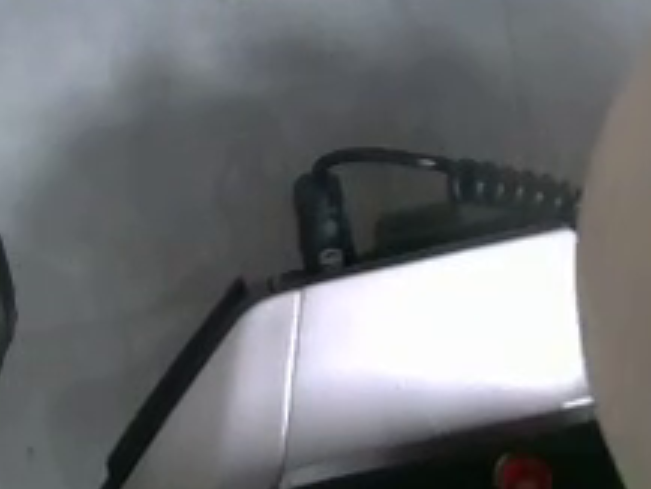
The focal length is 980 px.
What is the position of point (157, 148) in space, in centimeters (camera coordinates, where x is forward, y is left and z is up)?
(67.3, 11.6, 6.5)

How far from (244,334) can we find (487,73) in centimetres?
31.6

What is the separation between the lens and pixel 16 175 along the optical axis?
2.188 feet

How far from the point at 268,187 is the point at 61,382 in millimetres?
204

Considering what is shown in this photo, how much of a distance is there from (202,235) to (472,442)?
28.4 centimetres

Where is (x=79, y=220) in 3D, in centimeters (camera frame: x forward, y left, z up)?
(67.5, 17.1, 1.6)

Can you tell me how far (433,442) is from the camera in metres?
0.470

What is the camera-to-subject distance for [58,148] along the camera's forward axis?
2.187 feet

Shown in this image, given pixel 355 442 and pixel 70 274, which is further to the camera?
pixel 70 274

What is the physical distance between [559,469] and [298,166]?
0.978 ft

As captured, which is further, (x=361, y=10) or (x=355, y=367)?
(x=361, y=10)

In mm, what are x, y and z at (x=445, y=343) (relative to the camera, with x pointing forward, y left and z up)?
(458, -56, -47)

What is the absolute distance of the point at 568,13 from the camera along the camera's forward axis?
0.682m

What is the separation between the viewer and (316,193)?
0.485 meters

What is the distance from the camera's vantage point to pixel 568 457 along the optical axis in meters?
0.472

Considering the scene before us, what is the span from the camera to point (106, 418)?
0.697m

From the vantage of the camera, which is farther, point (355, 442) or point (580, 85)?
point (580, 85)

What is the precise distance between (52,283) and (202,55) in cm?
18.9

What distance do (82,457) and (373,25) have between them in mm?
370

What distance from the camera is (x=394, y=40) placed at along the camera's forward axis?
675mm

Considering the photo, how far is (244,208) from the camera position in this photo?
2.241 feet
